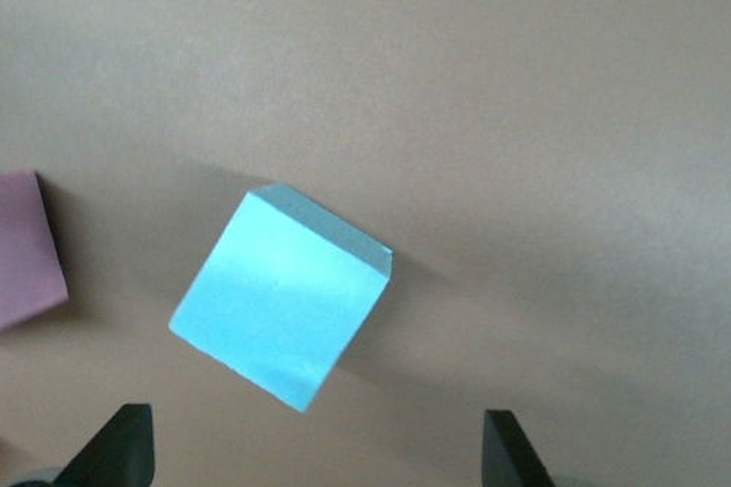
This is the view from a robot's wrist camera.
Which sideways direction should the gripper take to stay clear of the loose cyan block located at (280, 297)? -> Right
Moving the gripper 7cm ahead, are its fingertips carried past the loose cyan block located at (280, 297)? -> Yes
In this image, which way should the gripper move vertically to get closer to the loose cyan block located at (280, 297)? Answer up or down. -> Up
